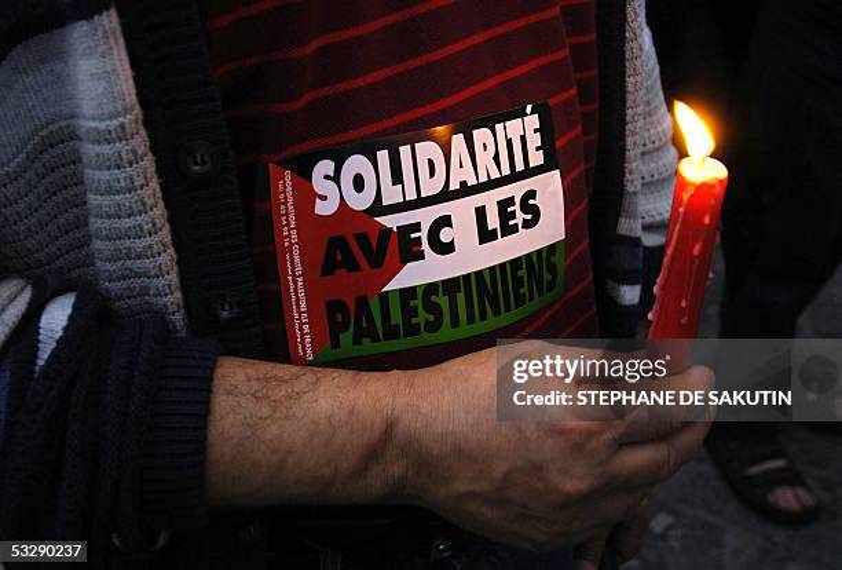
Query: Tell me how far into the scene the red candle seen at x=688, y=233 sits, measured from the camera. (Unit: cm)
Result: 52.0 cm.
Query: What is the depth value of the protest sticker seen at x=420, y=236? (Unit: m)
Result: 0.628 m.
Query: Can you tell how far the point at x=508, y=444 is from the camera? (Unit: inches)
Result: 24.0 in.
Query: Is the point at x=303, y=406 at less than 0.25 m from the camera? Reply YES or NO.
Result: NO.
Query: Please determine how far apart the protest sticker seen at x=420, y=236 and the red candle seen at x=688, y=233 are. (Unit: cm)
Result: 15.1 cm.
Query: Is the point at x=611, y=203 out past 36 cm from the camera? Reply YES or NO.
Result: YES.
